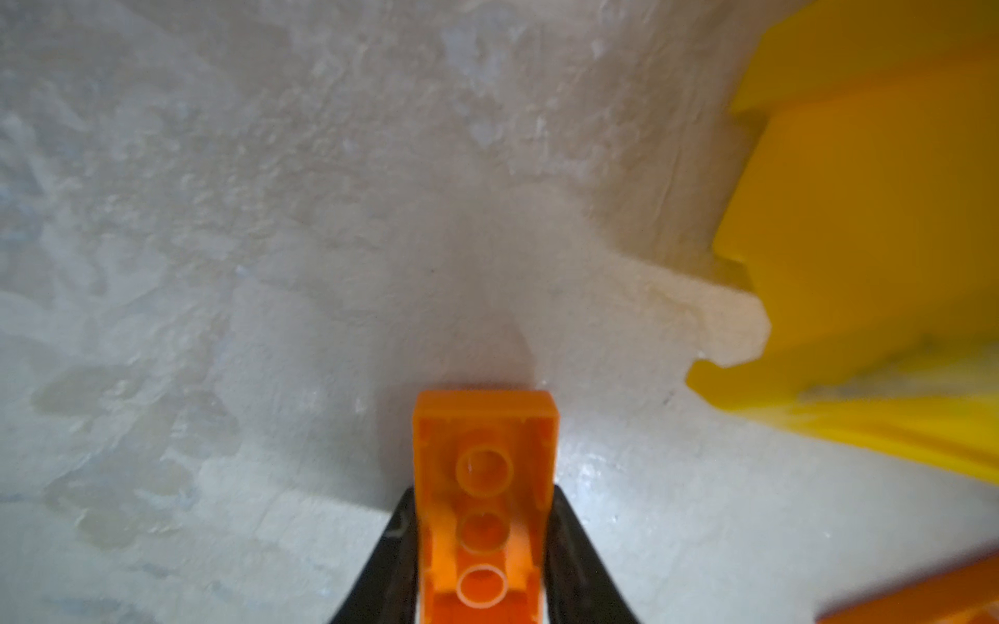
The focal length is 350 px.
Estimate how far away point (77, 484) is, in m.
0.092
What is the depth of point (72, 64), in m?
0.068
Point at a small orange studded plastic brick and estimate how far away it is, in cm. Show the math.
Pixel: (484, 434)
Edge pixels: (416, 507), (550, 507)
Size in pixels = 550 - 416 = 134 px
Physical size ~ 3.1 cm
Depth = focal length * physical size / size in pixels = 350 * 3.1 / 134 = 8.1 cm
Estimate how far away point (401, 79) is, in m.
0.071
